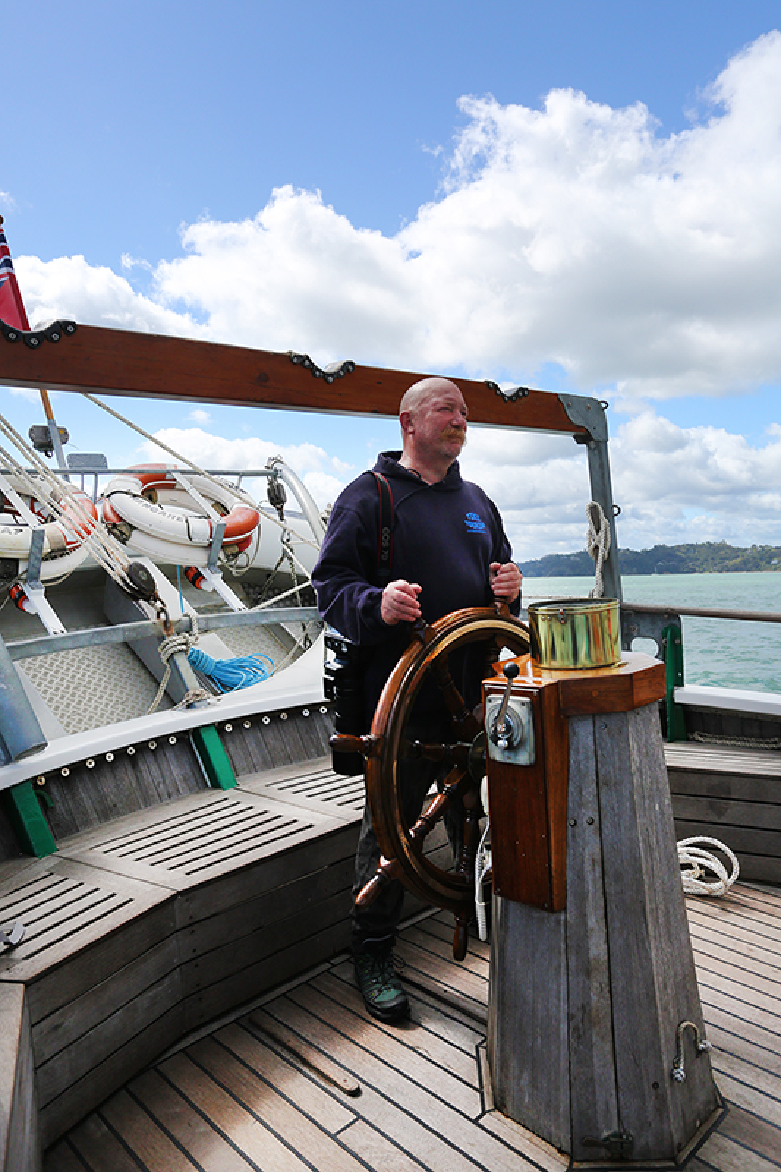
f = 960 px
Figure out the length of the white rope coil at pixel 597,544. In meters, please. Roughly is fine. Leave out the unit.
0.4

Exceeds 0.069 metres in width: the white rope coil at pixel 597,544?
Yes.

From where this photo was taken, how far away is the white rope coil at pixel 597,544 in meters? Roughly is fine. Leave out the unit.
3.7

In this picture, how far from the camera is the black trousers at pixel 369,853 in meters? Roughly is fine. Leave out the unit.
2.4

